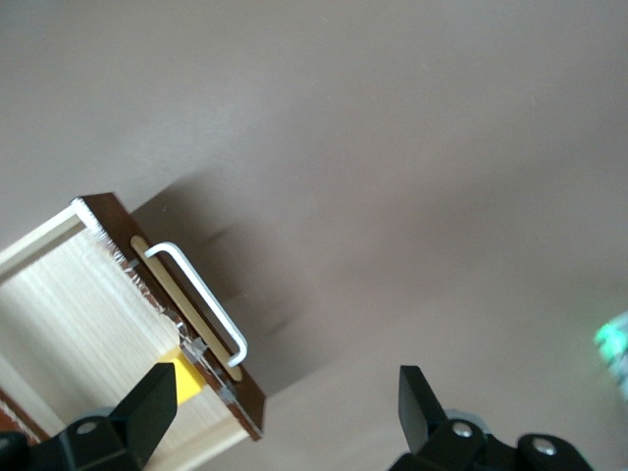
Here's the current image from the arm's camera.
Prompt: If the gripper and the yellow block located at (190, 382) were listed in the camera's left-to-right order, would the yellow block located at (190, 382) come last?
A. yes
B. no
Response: B.

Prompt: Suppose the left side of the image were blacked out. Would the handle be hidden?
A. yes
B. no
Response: A.

